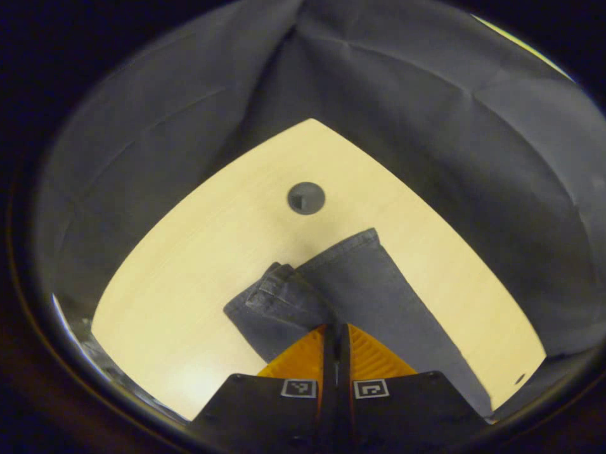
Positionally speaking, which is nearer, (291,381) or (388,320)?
(291,381)

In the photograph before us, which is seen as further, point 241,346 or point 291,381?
point 241,346

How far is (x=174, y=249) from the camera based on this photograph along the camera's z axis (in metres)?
0.225

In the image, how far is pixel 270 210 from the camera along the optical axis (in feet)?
0.749

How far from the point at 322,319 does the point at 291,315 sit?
0.101 feet

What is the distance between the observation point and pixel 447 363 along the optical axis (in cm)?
13.8

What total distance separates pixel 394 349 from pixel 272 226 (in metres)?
0.201

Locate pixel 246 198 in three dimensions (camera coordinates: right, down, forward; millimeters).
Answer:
(-68, -39, 237)

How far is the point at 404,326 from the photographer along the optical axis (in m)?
0.165

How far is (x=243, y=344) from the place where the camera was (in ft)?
0.589

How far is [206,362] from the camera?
17.3cm

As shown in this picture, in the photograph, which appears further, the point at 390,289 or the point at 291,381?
the point at 390,289

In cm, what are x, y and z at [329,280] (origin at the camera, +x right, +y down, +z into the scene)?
(2.6, 6.3, 20.2)

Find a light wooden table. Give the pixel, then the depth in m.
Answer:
(186, 271), 0.215 m

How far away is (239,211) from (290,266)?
94mm

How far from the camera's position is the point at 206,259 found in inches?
8.55

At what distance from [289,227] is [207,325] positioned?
16.4 cm

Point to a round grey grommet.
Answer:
[307,197]

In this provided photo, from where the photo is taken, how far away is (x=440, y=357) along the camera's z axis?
14.3 centimetres
